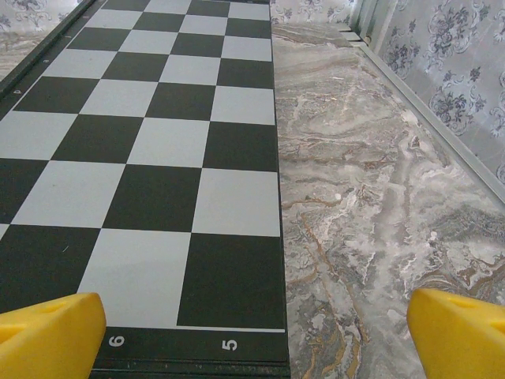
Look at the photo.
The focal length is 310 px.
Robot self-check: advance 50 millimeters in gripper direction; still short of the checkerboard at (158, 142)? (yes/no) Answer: yes
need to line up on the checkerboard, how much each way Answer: left 54 millimeters, up 22 millimeters
